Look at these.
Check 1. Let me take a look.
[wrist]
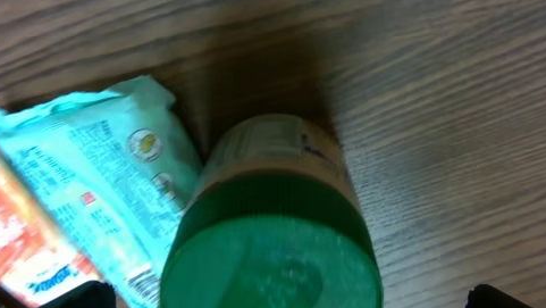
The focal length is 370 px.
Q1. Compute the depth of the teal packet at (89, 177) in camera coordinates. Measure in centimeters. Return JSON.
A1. {"estimate_cm": 15.5}

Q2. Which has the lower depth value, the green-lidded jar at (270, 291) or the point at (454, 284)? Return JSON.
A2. {"estimate": "green-lidded jar at (270, 291)"}

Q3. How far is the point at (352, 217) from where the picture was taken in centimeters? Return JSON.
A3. {"estimate_cm": 10.7}

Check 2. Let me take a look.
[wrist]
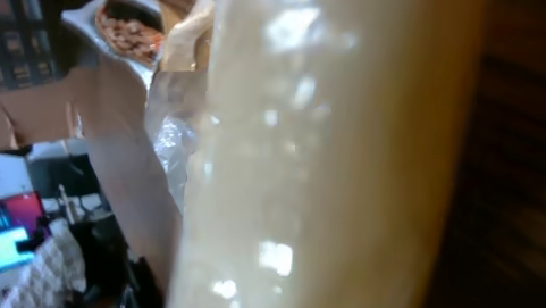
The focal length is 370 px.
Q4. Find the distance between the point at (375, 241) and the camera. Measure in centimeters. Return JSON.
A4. {"estimate_cm": 7.4}

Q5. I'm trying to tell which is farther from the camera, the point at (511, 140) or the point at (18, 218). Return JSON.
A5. {"estimate": "point at (18, 218)"}

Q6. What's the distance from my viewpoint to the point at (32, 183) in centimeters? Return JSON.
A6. {"estimate_cm": 336.9}

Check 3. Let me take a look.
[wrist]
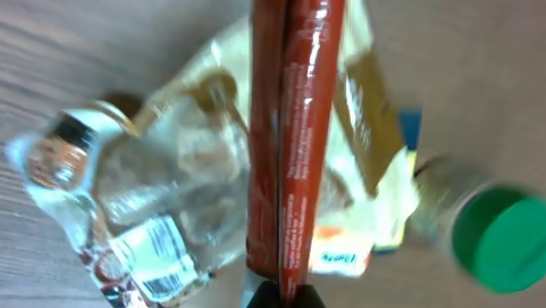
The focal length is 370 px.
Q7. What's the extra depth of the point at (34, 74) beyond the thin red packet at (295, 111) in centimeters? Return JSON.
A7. {"estimate_cm": 13.5}

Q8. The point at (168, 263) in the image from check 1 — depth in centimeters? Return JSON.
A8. {"estimate_cm": 10.2}

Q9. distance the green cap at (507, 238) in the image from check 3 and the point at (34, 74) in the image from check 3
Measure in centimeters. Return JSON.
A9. {"estimate_cm": 29.5}

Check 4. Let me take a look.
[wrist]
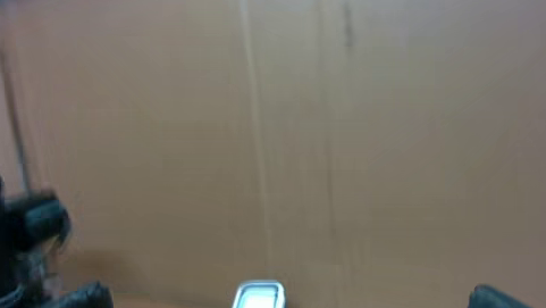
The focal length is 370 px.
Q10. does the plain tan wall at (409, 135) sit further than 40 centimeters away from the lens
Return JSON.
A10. {"estimate": true}

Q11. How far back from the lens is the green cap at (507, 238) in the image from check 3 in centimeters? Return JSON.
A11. {"estimate_cm": 21.4}

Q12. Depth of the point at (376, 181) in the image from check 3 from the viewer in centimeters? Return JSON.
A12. {"estimate_cm": 21.2}

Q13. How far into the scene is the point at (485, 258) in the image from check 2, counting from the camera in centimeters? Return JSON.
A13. {"estimate_cm": 8.0}

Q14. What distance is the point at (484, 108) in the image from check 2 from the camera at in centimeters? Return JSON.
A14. {"estimate_cm": 7.4}

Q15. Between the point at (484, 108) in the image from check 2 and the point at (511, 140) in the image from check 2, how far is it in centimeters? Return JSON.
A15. {"estimate_cm": 0.8}

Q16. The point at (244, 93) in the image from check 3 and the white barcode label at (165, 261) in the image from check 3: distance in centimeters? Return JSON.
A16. {"estimate_cm": 10.4}

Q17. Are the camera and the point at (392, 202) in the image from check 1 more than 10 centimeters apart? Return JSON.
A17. {"estimate": true}

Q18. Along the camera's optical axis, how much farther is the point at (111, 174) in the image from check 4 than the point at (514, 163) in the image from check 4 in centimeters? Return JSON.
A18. {"estimate_cm": 34.3}

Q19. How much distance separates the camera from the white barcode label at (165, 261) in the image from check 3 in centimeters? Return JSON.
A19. {"estimate_cm": 20.8}

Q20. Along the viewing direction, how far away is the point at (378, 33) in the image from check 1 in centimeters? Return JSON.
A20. {"estimate_cm": 15.3}

